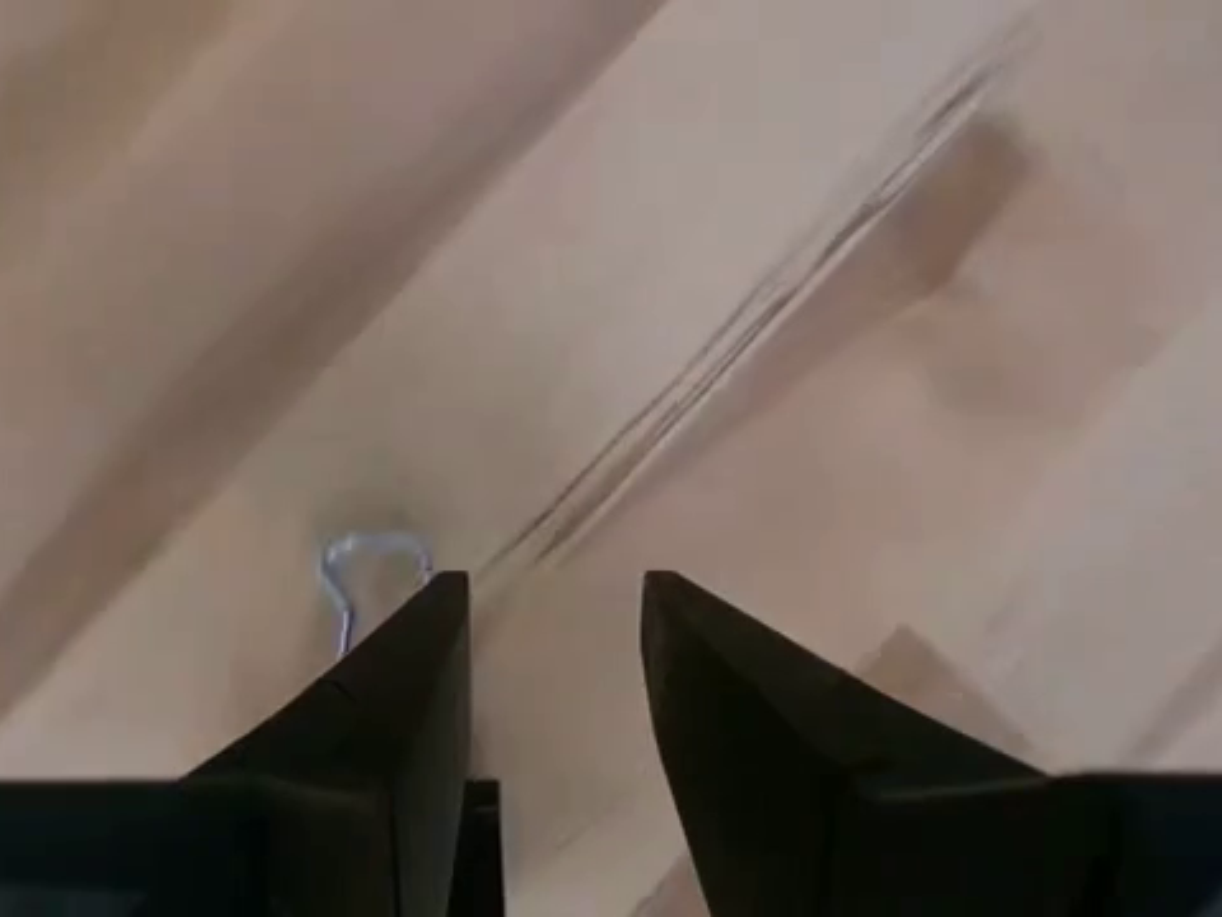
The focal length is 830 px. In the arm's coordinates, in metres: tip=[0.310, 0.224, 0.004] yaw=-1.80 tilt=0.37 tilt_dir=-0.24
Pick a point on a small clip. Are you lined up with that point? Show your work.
Small clip: at (365, 574)
Going straight down, the gripper lands at: (564, 590)
Error right in the picture ≈ -0.028 m
Error up in the picture ≈ 0.003 m
Picture right, in the arm's axes = (cos(yaw), sin(yaw)) = (cos(-1.80), sin(-1.80)) = (-0.227, -0.974)
Picture up, in the arm's axes = (-sin(yaw), cos(yaw)) = (0.974, -0.227)
Move = error right · picture right + error up · picture up = -0.028 · (-0.227, -0.974) + 0.003 · (0.974, -0.227) = (0.009, 0.027) m
Target = tip + move = (0.310, 0.224) + (0.009, 0.027) = (0.319, 0.251) m
Length of the move = √(0.009² + 0.027²) = 0.028 m
Lined up (within 0.02 m)? 0.028 ≥ 0.02, so no
